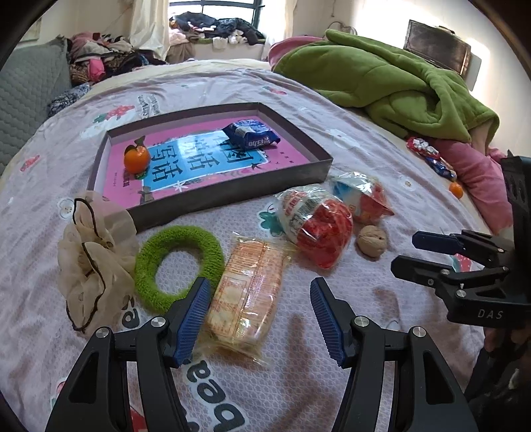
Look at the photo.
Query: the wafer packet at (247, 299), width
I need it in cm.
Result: 3.9
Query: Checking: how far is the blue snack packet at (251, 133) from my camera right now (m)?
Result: 0.266
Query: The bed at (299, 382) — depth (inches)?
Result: 4.1
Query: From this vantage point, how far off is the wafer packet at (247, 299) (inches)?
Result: 4.7
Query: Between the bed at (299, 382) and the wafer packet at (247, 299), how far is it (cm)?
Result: 6.7
